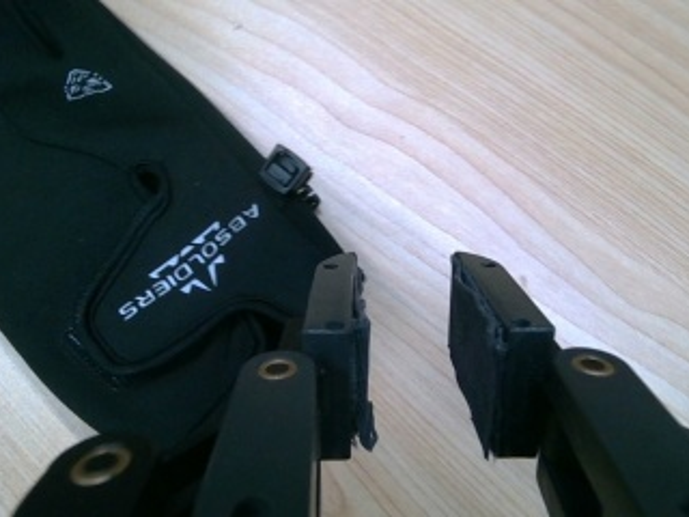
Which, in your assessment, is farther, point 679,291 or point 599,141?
point 599,141

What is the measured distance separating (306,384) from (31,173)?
0.468 feet

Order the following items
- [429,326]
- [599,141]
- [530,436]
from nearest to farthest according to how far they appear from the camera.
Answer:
1. [530,436]
2. [429,326]
3. [599,141]

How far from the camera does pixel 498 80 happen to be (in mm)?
205

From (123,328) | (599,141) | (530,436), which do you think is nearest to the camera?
(530,436)

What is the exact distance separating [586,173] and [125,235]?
0.18 meters

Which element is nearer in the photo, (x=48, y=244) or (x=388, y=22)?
(x=48, y=244)

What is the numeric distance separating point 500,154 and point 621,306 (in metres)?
0.08

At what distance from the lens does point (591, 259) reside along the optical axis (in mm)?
179

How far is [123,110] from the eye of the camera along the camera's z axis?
16.2 cm

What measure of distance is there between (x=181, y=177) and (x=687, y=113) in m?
0.21

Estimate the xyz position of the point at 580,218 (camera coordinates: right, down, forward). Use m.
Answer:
(0.095, -0.016, 0.184)

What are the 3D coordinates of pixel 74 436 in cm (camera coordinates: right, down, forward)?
(-8.8, 5.8, 15.7)

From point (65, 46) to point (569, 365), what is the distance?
0.19m

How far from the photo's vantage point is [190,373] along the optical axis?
14.0cm

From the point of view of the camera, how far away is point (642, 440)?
5.3 centimetres

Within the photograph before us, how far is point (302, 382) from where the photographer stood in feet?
0.22

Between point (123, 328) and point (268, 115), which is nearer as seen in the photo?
point (123, 328)

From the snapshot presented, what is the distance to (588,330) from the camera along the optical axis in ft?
0.56

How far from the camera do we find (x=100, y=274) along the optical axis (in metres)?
0.14

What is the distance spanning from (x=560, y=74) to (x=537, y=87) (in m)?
0.01

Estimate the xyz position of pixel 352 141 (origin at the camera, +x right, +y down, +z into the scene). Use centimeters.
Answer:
(0.3, -4.9, 19.4)

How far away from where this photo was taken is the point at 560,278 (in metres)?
0.18
